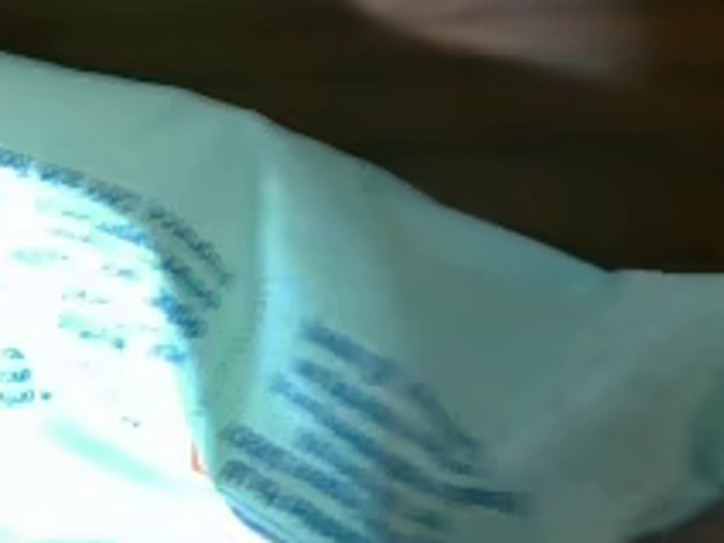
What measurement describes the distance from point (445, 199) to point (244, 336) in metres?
0.022

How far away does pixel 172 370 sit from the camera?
0.082m

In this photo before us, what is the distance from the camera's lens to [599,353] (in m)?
0.073

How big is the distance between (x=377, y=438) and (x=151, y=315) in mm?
20

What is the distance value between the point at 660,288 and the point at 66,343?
45 millimetres

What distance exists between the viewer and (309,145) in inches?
3.48

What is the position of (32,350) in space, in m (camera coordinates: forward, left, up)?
(0.088, 0.025, -0.006)

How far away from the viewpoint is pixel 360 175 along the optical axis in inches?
3.42

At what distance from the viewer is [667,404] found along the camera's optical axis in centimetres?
7.2

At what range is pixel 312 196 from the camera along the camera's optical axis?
0.260 ft

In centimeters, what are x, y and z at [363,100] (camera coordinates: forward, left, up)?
(8.8, 0.0, 1.4)

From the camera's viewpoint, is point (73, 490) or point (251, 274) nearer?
point (251, 274)

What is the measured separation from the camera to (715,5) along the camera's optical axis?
7.1cm

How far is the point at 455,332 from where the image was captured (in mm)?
73

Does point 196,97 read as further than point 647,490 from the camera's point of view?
Yes

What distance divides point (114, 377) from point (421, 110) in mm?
31

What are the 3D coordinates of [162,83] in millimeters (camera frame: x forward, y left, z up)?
(98, 17, 17)

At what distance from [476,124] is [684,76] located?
0.017 meters

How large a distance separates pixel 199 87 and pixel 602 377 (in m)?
0.045

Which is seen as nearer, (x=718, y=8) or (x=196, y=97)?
(x=718, y=8)

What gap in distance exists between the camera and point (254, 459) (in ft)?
0.242
